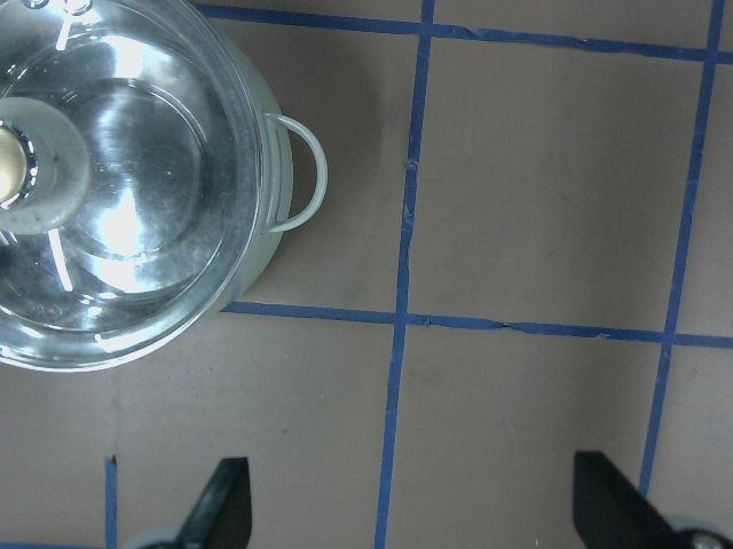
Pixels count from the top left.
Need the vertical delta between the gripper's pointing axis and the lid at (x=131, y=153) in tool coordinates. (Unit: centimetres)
12.5cm up

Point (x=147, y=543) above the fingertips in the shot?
no

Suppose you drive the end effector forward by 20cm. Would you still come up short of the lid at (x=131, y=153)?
yes

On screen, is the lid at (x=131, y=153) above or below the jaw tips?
above

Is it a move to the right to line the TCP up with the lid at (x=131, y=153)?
no

